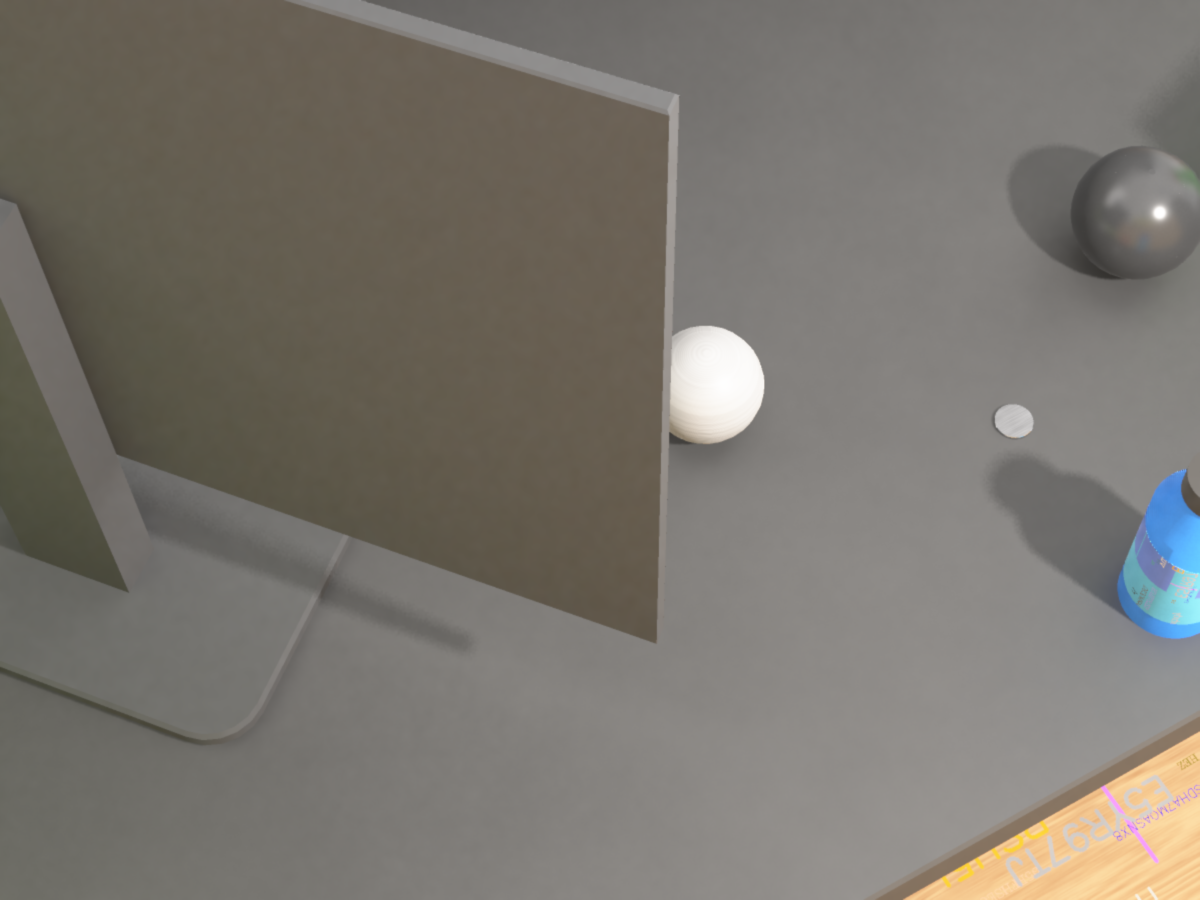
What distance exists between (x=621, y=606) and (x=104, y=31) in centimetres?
32.9

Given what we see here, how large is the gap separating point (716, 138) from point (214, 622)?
0.377m

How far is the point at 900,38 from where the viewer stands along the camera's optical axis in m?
1.203

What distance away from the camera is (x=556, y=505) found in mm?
844

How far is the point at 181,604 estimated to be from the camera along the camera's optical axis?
40.21 inches

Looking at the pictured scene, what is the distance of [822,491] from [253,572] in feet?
0.900

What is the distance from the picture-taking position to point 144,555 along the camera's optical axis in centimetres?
102.8

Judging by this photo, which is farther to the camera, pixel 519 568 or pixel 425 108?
pixel 519 568

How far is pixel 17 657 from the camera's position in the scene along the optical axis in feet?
3.309

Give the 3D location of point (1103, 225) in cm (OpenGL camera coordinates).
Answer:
(24.7, 11.0, -107.7)

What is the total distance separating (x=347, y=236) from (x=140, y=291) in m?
0.127

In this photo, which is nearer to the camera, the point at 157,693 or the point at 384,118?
the point at 384,118

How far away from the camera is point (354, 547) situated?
1.047 metres

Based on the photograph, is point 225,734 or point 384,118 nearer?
point 384,118

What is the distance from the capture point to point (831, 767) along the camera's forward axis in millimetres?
987

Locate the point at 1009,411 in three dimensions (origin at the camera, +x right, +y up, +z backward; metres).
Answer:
(0.201, 0.019, -1.078)

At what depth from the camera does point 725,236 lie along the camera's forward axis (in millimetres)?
1137

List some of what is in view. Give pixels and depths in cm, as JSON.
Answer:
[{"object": "ball", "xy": [712, 385], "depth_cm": 102.9}]
